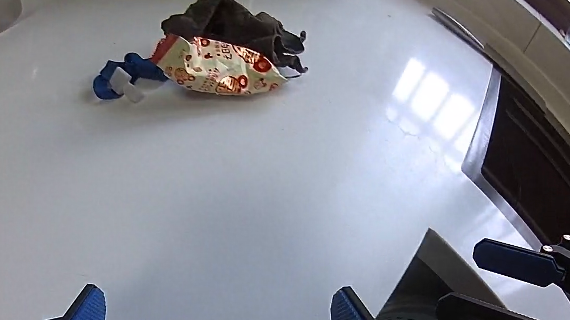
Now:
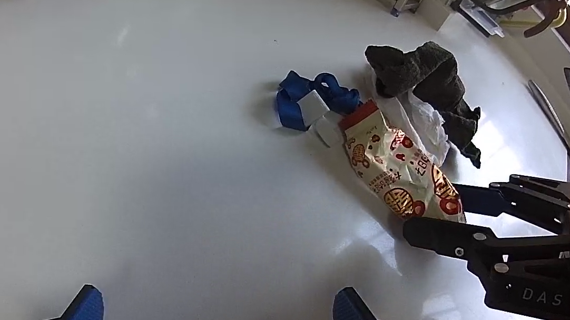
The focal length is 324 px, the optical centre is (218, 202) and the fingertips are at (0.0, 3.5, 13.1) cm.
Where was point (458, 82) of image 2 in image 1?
[259, 18]
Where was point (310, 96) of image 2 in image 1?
[116, 72]
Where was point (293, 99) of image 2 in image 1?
[107, 80]
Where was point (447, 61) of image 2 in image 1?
[222, 4]
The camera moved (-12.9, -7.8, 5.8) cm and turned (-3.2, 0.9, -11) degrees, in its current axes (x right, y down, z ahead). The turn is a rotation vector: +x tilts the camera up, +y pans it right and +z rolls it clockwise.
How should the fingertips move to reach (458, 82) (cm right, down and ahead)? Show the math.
In image 1: (259, 18)
Lens distortion: too large to triangulate
Estimated depth ≈ 19.5 cm
Right of the camera ≈ 19.3 cm
Down from the camera ≈ -9.7 cm
From the fingertips = (right, down, depth) - fingertips = (19.3, -9.7, 19.5) - (0.0, 3.5, 13.1) = (19.3, -13.2, 6.4) cm
Between the fingers? no
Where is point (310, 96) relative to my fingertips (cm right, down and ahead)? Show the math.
In image 1: (116, 72)
Lens distortion: too large to triangulate
Estimated depth ≈ 19.5 cm
Right of the camera ≈ 5.9 cm
Down from the camera ≈ -6.9 cm
From the fingertips = (right, down, depth) - fingertips = (5.9, -6.9, 19.5) - (0.0, 3.5, 13.1) = (5.9, -10.4, 6.4) cm
Between the fingers? no
